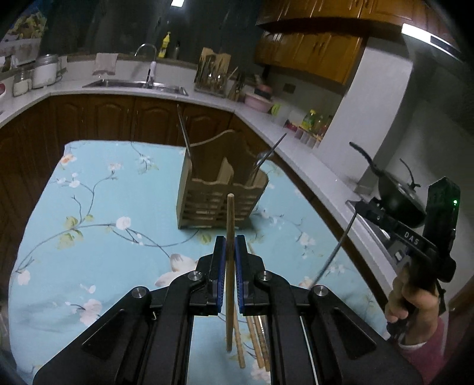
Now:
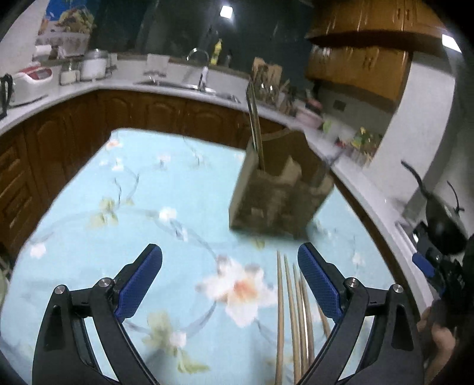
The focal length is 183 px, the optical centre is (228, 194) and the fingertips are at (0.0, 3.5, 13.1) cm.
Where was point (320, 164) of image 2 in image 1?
[255, 161]
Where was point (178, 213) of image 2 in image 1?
[132, 221]
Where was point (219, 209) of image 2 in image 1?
[168, 210]
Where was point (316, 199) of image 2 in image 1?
[252, 194]
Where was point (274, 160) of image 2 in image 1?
[209, 163]
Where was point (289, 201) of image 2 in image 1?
[226, 200]
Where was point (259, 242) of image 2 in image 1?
[206, 237]
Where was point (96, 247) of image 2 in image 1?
[70, 263]
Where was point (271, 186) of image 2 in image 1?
[207, 189]
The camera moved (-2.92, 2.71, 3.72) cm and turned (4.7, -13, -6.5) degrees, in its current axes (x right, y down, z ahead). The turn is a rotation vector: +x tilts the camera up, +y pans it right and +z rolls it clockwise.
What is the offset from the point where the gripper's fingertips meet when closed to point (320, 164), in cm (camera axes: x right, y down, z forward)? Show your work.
In image 1: (255, 161)
Lens distortion: too large to triangulate
Depth: about 30.7 cm
Right of the camera: about 17.1 cm
Down from the camera: about -5.5 cm
From the fingertips = (right, down, depth) - fingertips = (17.1, -5.5, 30.7) - (0.0, 3.5, 13.1) = (17.1, -9.0, 17.6) cm
If I closed now, would that point be between the fingertips? no
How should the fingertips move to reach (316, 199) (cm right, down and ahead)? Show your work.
In image 1: (252, 194)
Lens distortion: too large to triangulate
Depth: about 27.8 cm
Right of the camera: about 14.6 cm
Down from the camera: about 0.8 cm
From the fingertips = (right, down, depth) - fingertips = (14.6, 0.8, 27.8) - (0.0, 3.5, 13.1) = (14.6, -2.7, 14.7) cm
If I closed now, would that point be between the fingertips? no
